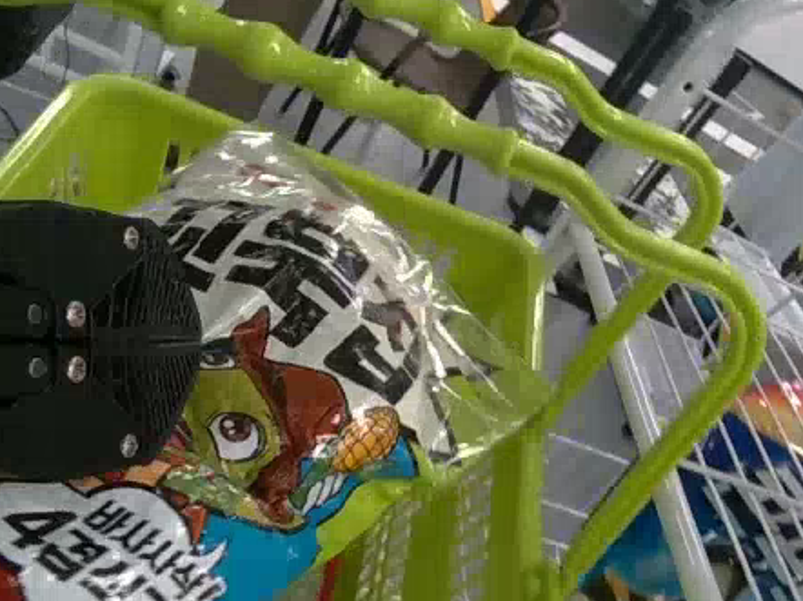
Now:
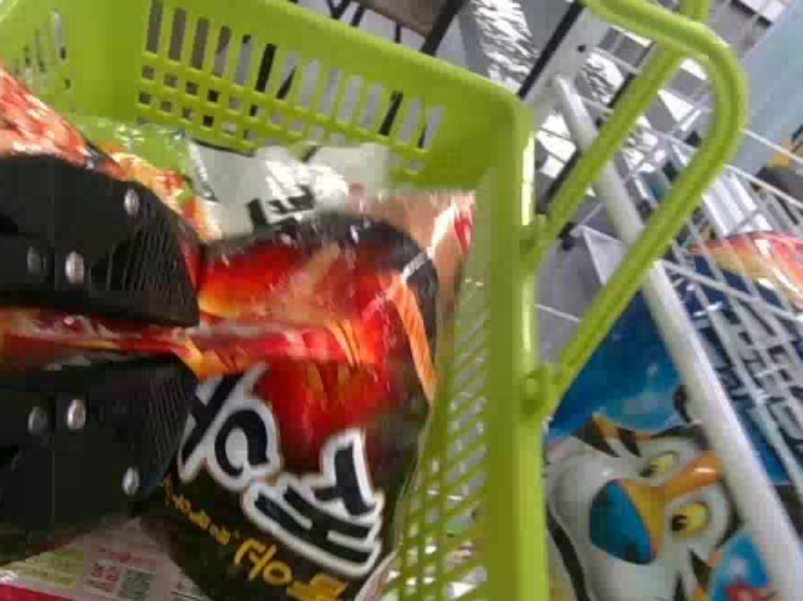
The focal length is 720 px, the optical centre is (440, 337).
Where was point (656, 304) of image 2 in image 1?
[665, 511]
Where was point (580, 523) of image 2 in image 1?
out of view
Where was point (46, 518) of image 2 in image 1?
on the gripper
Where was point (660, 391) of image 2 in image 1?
hidden
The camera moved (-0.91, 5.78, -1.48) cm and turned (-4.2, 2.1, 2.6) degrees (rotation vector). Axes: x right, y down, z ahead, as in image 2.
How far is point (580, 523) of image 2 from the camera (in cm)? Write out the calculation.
Match in image 1: out of view, so can't triangulate
Depth ≈ 44.5 cm
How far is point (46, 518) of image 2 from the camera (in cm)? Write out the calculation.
Match in image 1: it moves with the camera, so can't triangulate
Depth ≈ 12.2 cm
